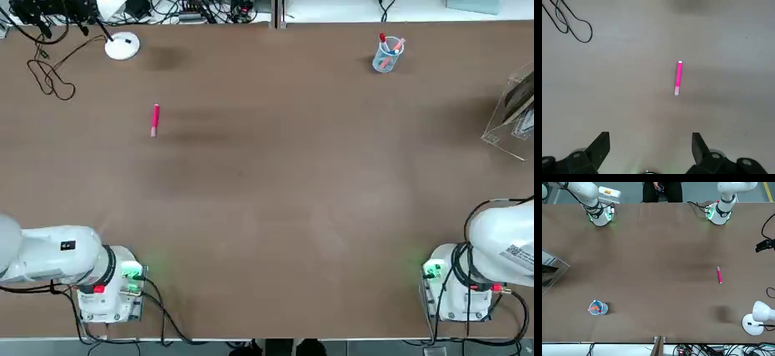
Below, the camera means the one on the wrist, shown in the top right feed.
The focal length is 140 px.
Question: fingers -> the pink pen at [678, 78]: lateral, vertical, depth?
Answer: Right 7.3 cm / up 4.3 cm / forward 39.0 cm

